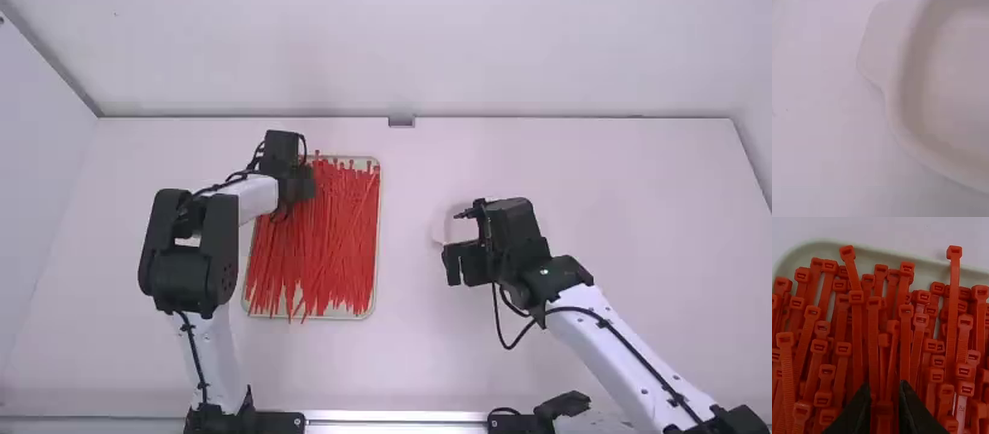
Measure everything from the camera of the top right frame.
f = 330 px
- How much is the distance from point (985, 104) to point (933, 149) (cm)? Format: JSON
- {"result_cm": 5.5}
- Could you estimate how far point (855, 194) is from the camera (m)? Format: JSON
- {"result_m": 0.236}
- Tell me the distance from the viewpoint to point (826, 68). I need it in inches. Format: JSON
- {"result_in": 10.2}
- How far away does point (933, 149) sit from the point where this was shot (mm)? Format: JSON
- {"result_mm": 207}
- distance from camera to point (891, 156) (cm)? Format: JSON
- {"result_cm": 23.7}
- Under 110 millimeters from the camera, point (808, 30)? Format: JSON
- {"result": false}
